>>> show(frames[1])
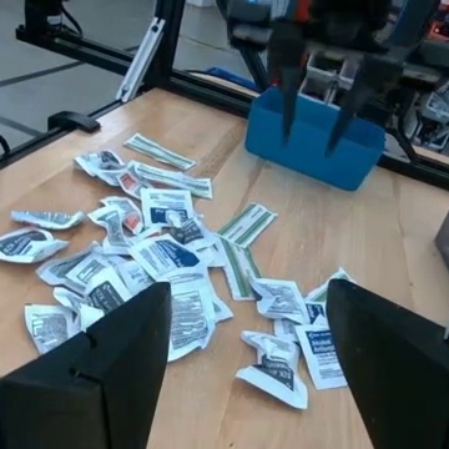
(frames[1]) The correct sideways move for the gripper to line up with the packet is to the left.
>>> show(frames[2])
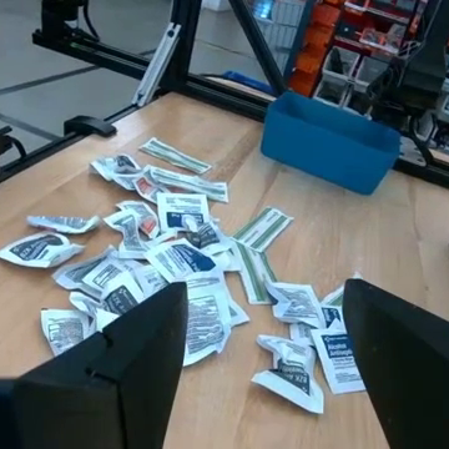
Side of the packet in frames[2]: left.
